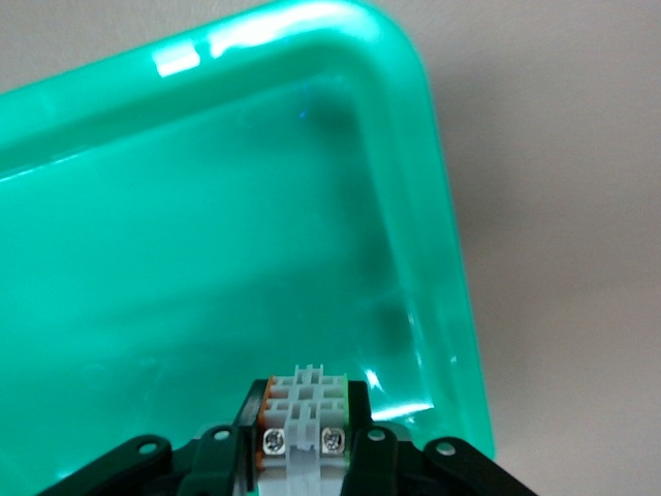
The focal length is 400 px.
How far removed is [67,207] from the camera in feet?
0.562

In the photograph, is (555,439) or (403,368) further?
(555,439)

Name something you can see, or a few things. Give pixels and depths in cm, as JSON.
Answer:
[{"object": "tray floor", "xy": [207, 258], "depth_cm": 18.5}, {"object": "whitish-silver button", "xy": [274, 441], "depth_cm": 12.4}]

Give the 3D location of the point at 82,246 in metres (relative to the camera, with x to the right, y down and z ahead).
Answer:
(-0.114, -0.003, 0.179)

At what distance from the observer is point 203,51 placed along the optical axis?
0.144 meters

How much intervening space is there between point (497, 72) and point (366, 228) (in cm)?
8.2

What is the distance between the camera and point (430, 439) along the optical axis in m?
0.242

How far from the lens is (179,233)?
0.178m

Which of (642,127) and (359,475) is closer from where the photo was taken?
(359,475)

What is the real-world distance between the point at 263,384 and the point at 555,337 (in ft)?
0.544

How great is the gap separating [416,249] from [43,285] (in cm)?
17.5

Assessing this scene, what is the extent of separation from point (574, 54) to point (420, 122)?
6.6 cm

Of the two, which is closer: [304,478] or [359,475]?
[359,475]

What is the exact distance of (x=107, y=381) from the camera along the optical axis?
21.3 cm

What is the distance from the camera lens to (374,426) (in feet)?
0.397

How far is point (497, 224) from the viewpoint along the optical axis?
188mm

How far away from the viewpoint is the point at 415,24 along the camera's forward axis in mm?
148

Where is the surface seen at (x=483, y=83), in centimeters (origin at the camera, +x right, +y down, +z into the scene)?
(6.0, -6.8, 15.9)
